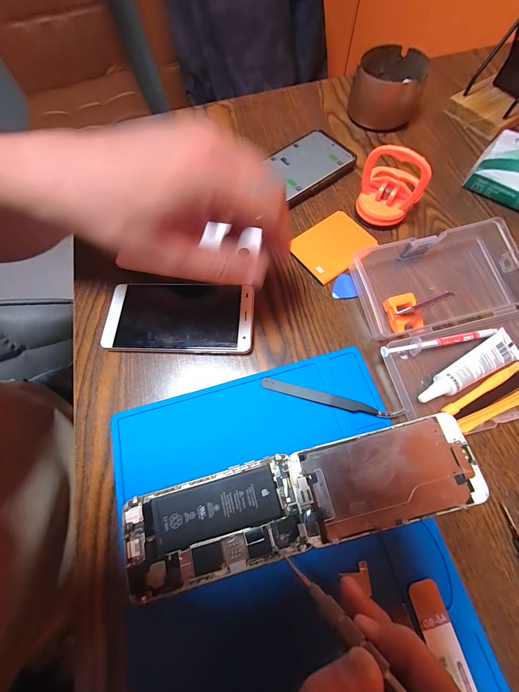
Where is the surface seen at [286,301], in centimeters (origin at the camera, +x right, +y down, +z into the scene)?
(2.7, -4.5, 26.5)

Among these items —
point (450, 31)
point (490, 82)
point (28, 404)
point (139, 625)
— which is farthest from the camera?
point (450, 31)

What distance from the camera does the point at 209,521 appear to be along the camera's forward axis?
0.642 ft

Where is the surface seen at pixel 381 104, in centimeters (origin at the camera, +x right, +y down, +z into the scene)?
(15.5, -30.6, 33.0)

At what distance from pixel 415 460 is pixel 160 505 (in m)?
0.20

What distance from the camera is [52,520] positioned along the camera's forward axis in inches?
11.21

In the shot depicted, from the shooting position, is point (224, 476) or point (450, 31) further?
point (450, 31)

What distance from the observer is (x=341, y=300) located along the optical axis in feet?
0.86

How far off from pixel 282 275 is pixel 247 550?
0.24 metres

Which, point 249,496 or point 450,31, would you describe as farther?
point 450,31

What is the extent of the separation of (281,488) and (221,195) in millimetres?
205

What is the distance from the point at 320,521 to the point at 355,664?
8.1 centimetres

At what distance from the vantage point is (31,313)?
0.47 meters

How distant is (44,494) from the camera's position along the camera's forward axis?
28.6 centimetres

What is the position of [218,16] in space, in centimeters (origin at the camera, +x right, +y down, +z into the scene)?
(-9.8, -79.7, 63.0)

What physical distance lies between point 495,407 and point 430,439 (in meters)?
0.07

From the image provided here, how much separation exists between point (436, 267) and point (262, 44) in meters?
0.73

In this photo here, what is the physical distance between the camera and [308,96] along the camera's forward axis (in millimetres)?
384

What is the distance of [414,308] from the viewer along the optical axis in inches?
8.62

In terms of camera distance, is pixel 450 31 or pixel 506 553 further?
pixel 450 31

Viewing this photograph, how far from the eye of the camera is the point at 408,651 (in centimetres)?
11.3

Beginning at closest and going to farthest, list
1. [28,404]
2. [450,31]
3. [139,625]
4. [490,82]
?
[139,625], [28,404], [490,82], [450,31]

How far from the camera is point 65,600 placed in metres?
0.26
